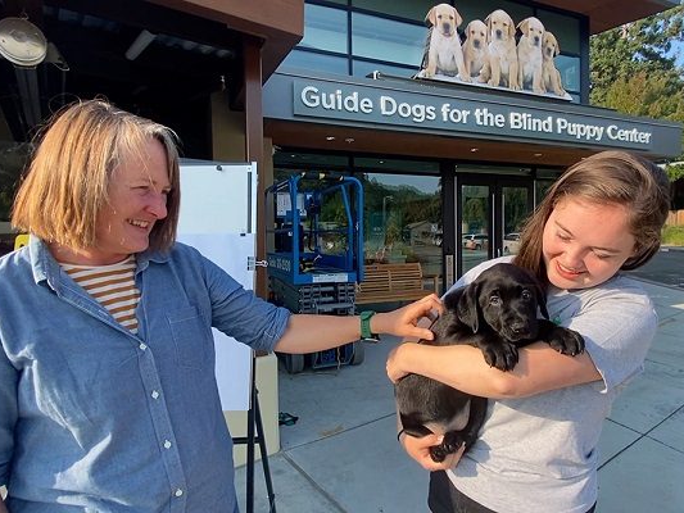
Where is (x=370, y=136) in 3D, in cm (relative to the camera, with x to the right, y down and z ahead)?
(39, -168, 645)

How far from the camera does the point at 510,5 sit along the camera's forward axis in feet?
29.9

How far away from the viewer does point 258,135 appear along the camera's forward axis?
359cm

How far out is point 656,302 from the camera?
31.1 feet

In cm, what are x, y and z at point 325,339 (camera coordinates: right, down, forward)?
(-5, 26, 146)

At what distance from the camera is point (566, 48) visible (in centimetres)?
983

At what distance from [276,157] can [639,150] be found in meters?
6.27

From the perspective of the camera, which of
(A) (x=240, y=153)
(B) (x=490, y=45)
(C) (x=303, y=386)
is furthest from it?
(B) (x=490, y=45)

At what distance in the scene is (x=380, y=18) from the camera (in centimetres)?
784

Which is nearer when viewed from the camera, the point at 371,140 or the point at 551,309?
the point at 551,309

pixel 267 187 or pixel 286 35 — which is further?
pixel 267 187

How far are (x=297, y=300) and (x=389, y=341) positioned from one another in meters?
1.92

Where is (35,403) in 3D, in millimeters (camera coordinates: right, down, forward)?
(-617, 296, 908)

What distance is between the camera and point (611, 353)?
3.67ft

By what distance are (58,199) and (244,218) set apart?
172 centimetres

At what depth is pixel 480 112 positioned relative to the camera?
21.6 ft

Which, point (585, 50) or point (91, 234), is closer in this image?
point (91, 234)

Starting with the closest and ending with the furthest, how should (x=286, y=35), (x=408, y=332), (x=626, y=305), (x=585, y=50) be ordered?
(x=626, y=305) → (x=408, y=332) → (x=286, y=35) → (x=585, y=50)

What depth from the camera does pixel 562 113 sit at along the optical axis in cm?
720

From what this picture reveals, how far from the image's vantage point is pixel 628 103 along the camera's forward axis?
28.9 metres

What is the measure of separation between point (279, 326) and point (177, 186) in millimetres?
516

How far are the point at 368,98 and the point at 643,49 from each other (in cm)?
3857

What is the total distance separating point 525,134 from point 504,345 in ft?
21.6
